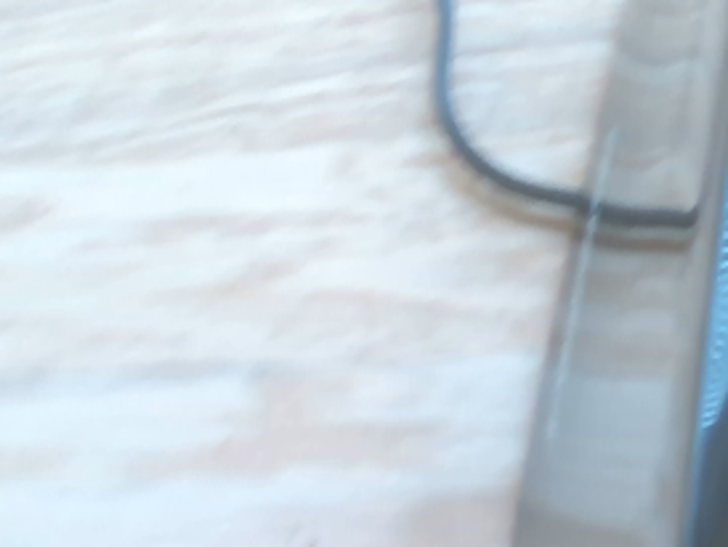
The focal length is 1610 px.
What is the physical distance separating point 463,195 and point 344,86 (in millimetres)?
35

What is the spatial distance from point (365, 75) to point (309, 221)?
36 mm

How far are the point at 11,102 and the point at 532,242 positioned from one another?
4.29 inches

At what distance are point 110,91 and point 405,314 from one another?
3.01 inches

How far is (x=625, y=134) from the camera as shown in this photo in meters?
0.330

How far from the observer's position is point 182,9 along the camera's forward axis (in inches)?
13.43

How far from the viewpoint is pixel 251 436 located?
0.306 meters

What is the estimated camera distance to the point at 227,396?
0.309 meters

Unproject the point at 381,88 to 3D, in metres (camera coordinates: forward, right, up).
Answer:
(0.337, 0.004, 0.039)

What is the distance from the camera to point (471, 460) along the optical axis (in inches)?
12.08

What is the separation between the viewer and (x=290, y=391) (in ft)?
1.016

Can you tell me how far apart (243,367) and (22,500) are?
1.81 inches

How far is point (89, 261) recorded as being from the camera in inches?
12.49

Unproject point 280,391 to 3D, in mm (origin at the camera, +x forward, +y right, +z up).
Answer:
(310, -16, -22)

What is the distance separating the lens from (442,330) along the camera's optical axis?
0.317 m

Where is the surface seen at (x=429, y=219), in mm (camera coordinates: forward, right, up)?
(326, 13, 11)

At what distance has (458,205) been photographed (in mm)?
328
